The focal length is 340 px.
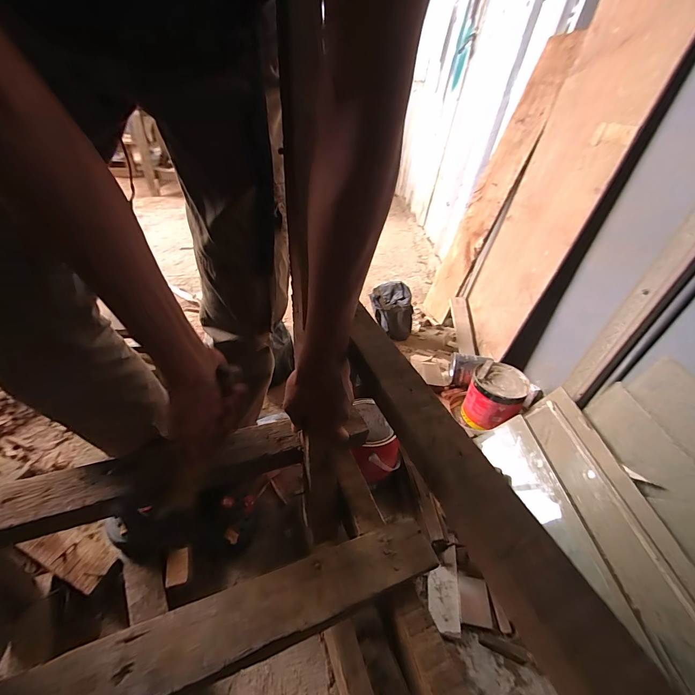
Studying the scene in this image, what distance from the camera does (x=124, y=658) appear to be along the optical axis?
0.287m

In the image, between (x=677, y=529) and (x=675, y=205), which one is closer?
(x=677, y=529)

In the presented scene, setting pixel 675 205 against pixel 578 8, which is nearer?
pixel 675 205

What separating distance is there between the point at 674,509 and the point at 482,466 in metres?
0.621

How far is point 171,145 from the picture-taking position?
0.433 m

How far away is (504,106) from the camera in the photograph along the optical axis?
145.1cm

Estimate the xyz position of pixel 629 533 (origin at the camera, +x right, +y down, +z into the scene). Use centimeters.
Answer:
(52.5, 34.6, 63.0)

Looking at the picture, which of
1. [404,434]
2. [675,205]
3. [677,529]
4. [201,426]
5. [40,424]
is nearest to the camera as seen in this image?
[404,434]

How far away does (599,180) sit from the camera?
0.834 m

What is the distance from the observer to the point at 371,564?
0.371 meters

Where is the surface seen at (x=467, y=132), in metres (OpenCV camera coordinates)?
(0.611, -1.098, 1.726)

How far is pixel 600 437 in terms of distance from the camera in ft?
2.460

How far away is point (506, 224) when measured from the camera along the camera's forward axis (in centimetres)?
119.9

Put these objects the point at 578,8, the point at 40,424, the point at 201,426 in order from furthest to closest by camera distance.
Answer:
the point at 578,8
the point at 40,424
the point at 201,426

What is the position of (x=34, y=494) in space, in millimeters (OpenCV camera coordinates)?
(-348, 163, 375)

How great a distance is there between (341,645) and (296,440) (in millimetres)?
361

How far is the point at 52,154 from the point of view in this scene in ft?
0.895

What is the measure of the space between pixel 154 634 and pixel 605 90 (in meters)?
1.326

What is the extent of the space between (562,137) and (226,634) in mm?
1312

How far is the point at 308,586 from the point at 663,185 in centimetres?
97.6

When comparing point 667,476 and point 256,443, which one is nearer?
point 256,443

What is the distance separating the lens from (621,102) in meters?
0.792

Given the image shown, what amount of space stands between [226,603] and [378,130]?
0.445 m
